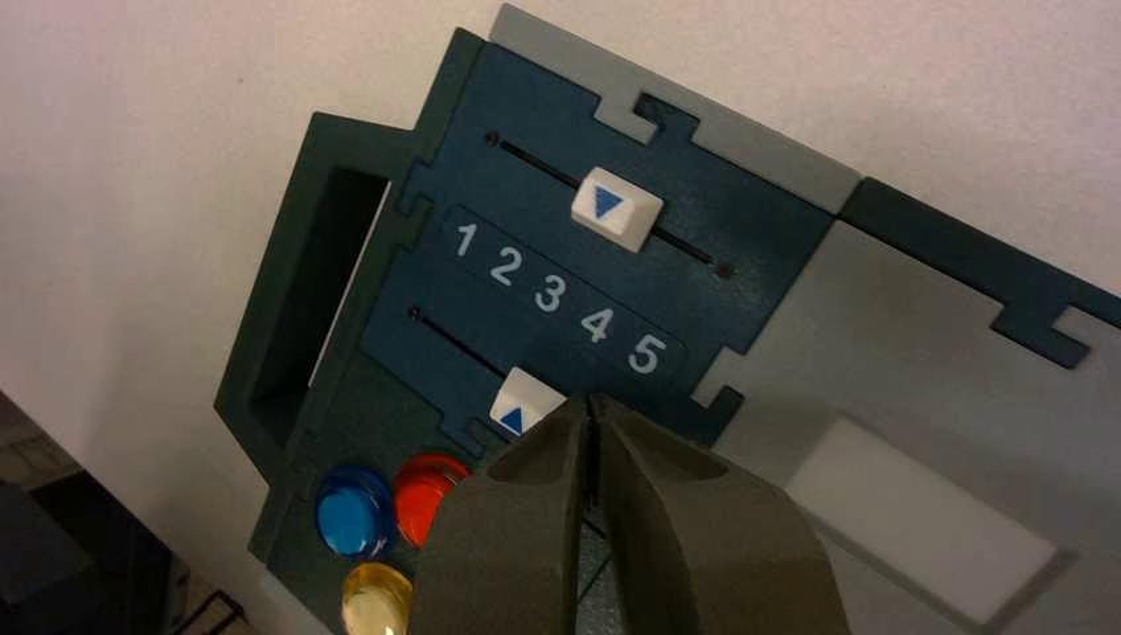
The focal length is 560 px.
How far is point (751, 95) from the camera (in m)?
0.204
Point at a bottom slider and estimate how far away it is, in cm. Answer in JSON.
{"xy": [526, 401], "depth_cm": 15.2}
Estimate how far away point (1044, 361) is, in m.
0.112
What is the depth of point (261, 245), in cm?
30.6
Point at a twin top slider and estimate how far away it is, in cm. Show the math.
Location: (618, 209)
Endpoints: (577, 189), (651, 227)
Span in the image = √((651 - 577)² + (227 - 189)²) = 83 px
Real span ≈ 1.9 cm
Depth = focal length × real span / span in the image = 560 × 1.9 / 83 = 12.8 cm
